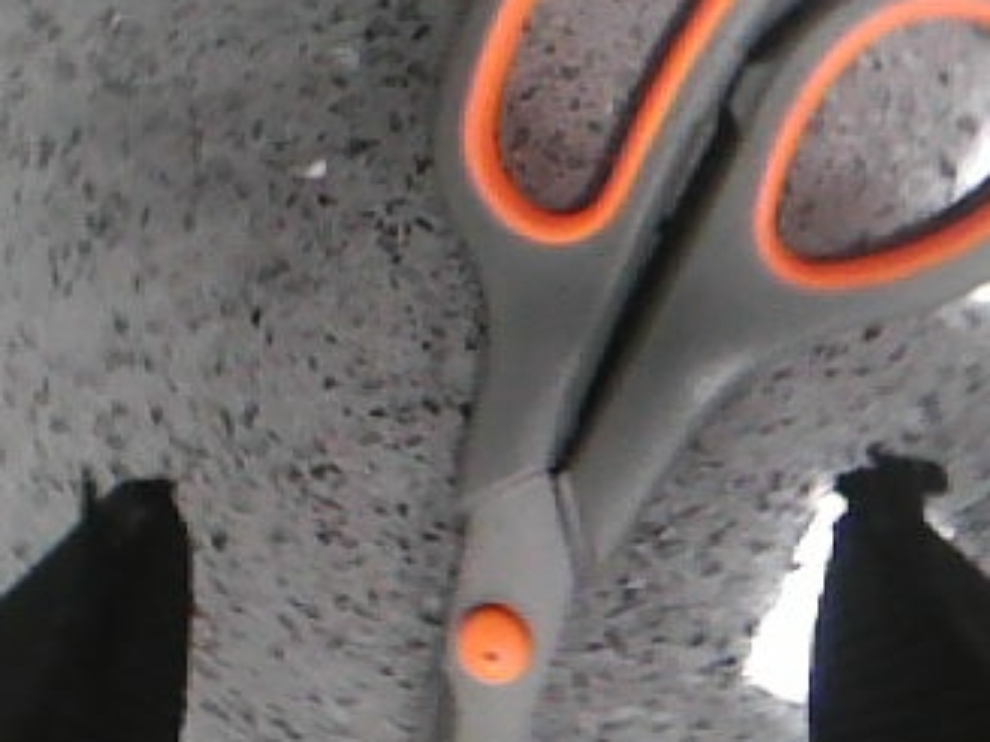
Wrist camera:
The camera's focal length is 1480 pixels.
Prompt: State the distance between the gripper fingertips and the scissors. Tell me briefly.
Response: The distance separating the scissors from the fingertips is 8.1 cm.

